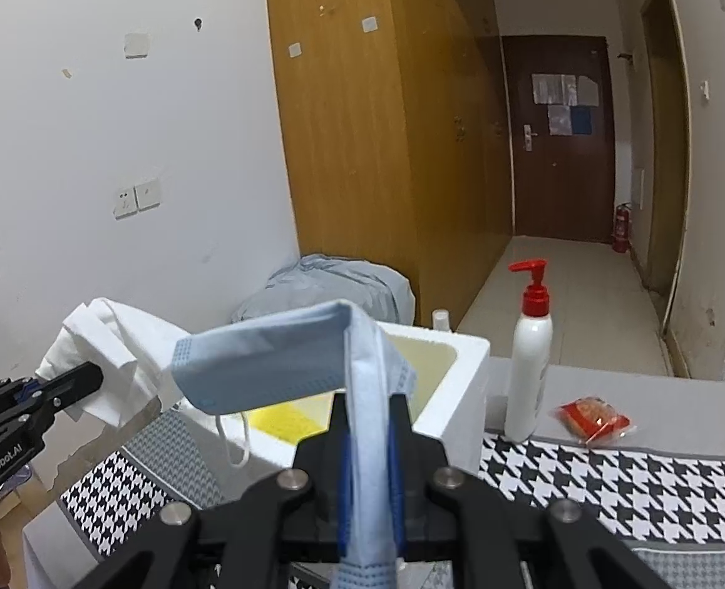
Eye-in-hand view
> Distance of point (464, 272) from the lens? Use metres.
Approx. 2.15 m
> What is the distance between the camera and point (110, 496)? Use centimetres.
Approx. 35 cm
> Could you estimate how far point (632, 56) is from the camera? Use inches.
Approx. 82 in
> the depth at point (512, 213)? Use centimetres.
Approx. 360 cm
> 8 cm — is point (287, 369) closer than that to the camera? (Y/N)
N
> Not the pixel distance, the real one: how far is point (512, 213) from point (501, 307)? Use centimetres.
Approx. 169 cm
